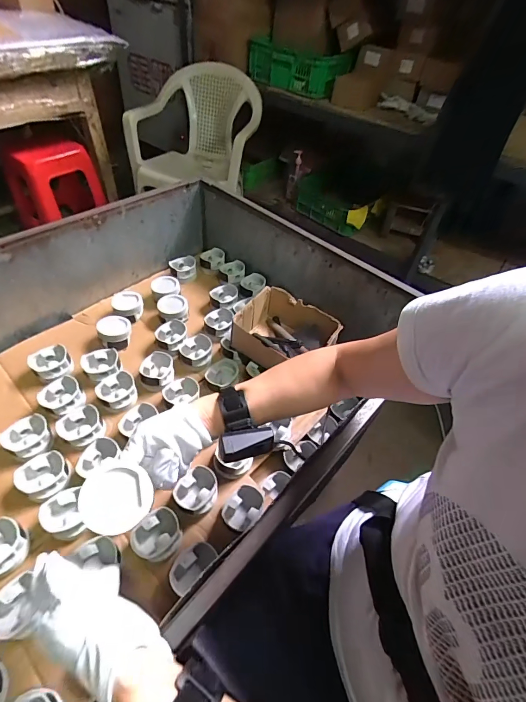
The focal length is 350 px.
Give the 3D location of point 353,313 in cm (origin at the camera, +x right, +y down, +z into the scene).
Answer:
(21.8, -9.0, 84.4)

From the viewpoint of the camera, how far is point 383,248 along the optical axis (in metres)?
1.766

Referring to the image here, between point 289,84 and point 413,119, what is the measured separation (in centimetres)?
56.8

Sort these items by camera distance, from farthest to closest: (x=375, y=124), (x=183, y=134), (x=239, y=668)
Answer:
(x=183, y=134)
(x=375, y=124)
(x=239, y=668)

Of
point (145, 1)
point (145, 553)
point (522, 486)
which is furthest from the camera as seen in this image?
point (145, 1)

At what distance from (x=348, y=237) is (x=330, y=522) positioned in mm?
1632

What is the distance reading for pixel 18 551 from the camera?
544 millimetres

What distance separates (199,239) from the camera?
1.076 m

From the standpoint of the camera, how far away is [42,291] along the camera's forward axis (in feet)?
2.758

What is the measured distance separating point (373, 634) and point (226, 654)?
156mm

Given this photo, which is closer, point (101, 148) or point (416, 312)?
point (416, 312)

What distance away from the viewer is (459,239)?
60.61 inches

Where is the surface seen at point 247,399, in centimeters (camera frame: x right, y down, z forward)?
(-2.1, 6.4, 46.5)

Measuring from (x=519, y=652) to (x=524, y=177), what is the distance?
1.561 meters

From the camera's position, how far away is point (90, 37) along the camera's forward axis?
1.286 metres

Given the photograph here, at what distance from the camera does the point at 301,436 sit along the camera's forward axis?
0.741 meters

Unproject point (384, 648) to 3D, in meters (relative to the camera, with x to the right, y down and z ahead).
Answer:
(0.112, 0.275, 0.324)

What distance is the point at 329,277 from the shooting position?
82.7 centimetres

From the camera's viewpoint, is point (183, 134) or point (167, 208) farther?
point (183, 134)

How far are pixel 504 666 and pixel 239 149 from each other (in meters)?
1.627

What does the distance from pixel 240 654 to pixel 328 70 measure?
6.327ft

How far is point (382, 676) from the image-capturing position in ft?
1.035

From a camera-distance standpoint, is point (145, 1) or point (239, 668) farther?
point (145, 1)
